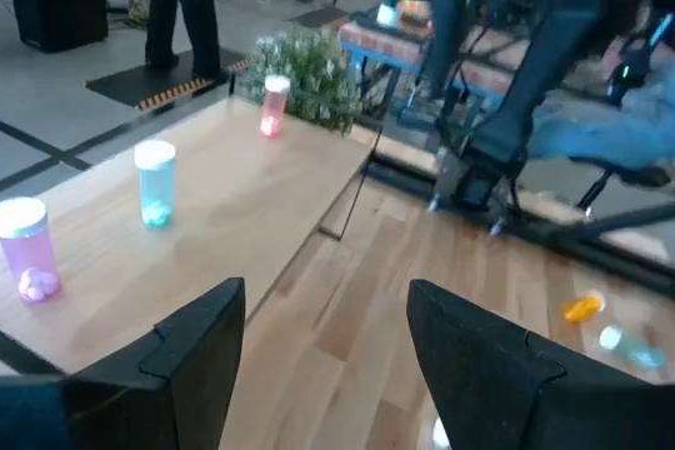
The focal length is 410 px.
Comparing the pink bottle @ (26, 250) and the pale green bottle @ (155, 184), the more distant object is the pale green bottle.
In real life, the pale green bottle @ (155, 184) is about 67 mm long.
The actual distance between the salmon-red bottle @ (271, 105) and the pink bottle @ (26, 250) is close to 290 mm.
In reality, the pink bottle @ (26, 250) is 25 mm wide.
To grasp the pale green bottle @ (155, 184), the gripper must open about 24 mm.
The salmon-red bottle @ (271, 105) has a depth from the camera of 440 mm.
